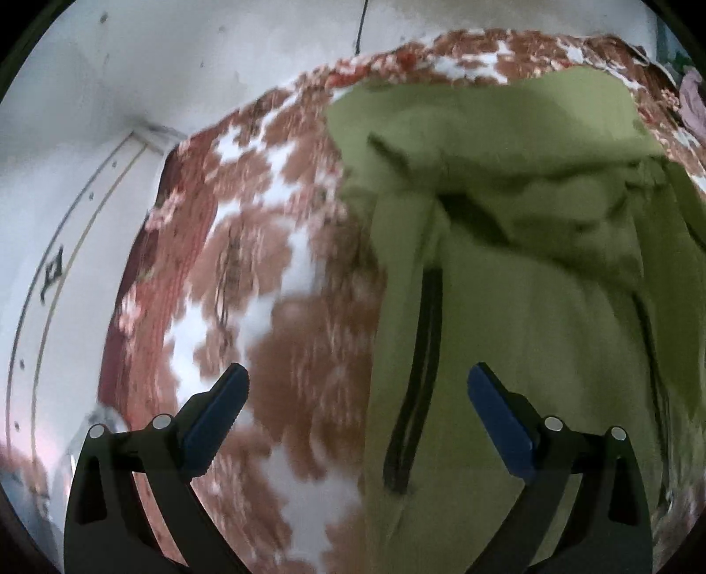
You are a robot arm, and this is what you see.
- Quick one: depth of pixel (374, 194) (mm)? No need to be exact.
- It's 287 mm away.
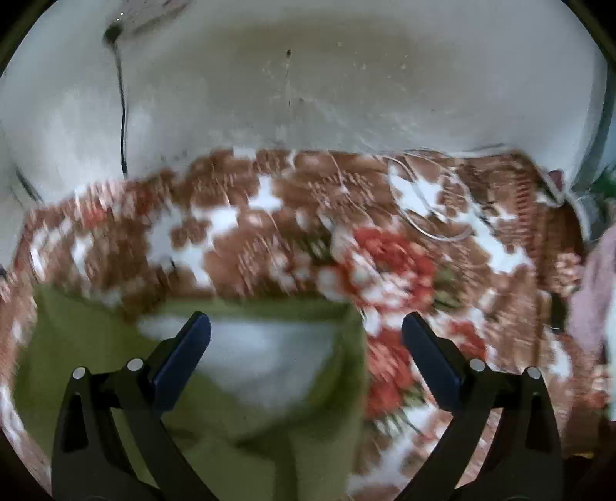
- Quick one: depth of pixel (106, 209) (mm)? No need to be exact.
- It's 425 mm away.
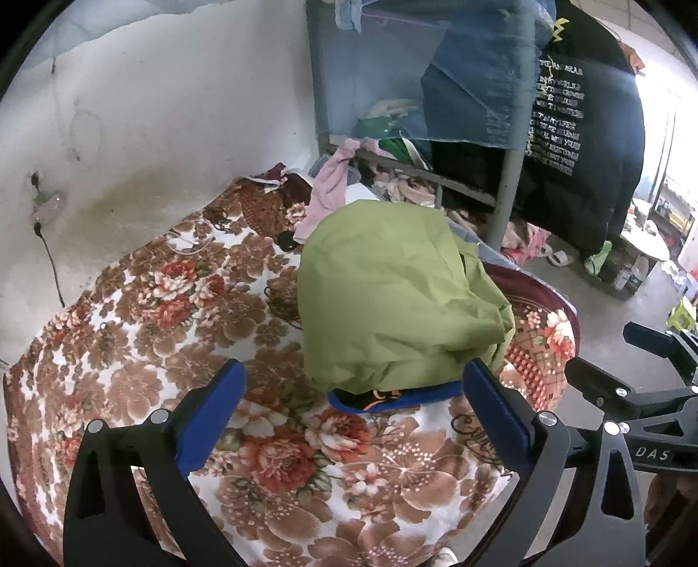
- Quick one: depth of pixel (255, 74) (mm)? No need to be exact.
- It's 742 mm away.
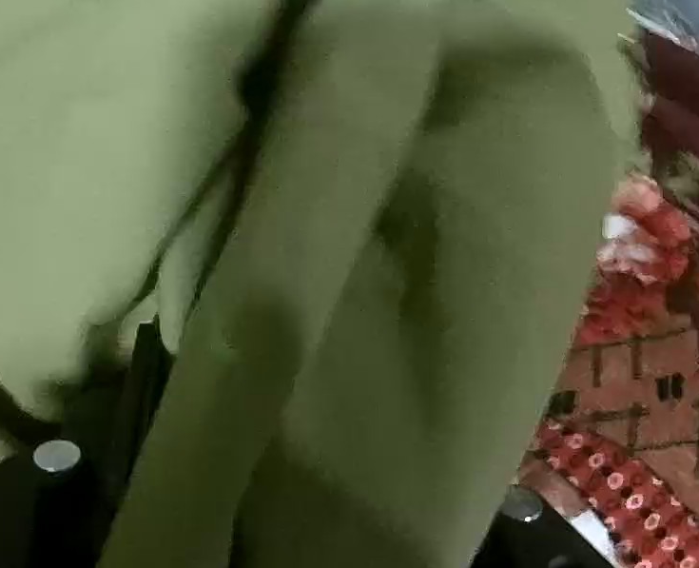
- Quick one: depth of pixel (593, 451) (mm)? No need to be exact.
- It's 251 mm away.
